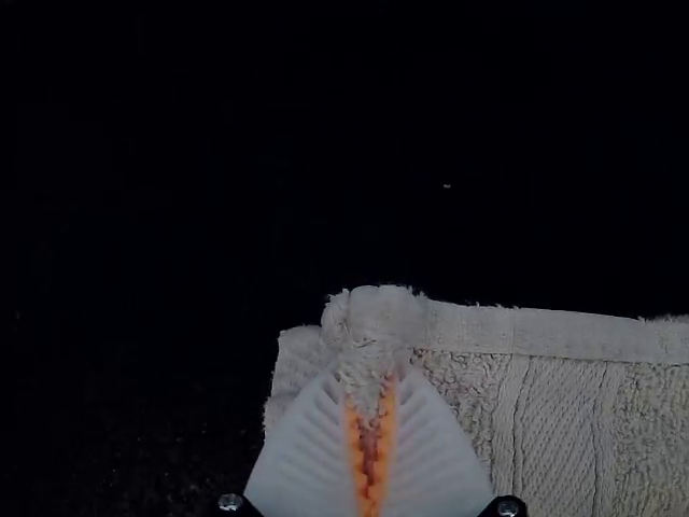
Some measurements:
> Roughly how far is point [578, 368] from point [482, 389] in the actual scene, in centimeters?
That's roughly 2.8 centimeters.
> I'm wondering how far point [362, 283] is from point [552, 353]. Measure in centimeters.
Straight line: 6.9 centimeters.
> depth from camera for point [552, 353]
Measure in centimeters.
Approximately 15.4 centimeters.
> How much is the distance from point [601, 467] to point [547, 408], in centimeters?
About 2.5 centimeters apart.
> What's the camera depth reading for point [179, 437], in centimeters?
Point [179, 437] sits about 18.0 centimeters away.
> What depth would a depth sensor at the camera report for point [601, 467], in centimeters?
That's 14.6 centimeters.
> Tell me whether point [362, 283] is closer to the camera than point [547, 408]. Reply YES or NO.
NO.
